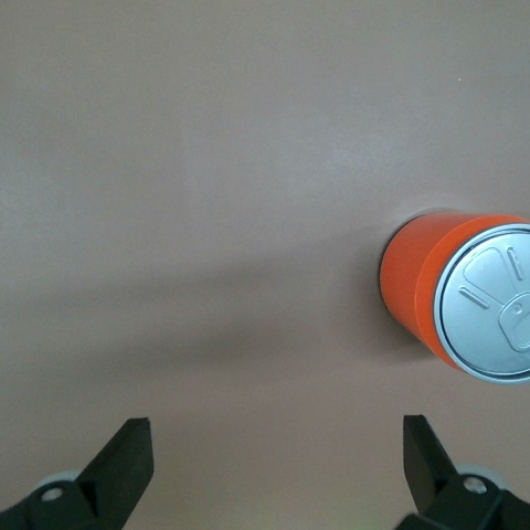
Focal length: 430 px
Query: What's the horizontal offset of the can at pixel (491, 289) from the tool tip in this view, in inches? Digits only. Use signs: + is right.
Result: 7.9
Query: tcp to the can at pixel (491, 289) along the approach axis, how far
[inches] Digits only.
Result: 10.5
